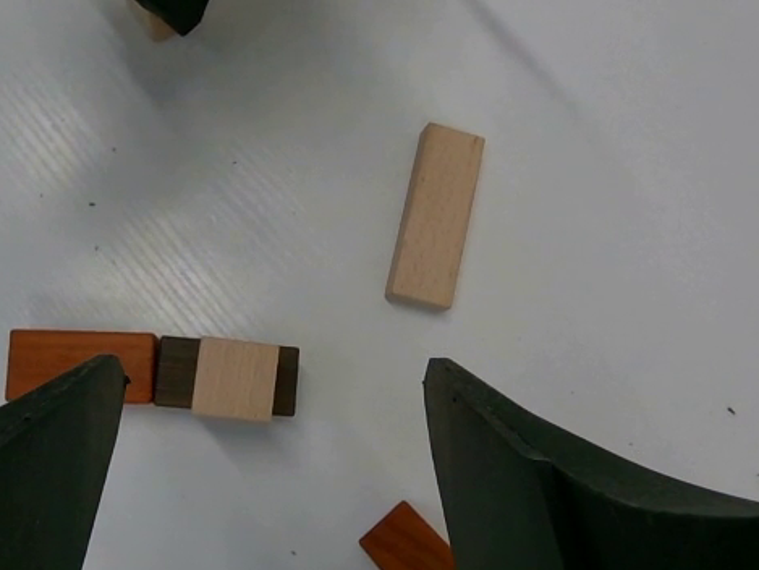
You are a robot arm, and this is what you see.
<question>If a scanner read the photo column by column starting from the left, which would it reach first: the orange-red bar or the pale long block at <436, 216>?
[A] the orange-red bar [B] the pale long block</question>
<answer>[A]</answer>
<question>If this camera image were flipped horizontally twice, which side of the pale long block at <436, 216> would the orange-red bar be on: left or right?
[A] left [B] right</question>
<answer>[A]</answer>
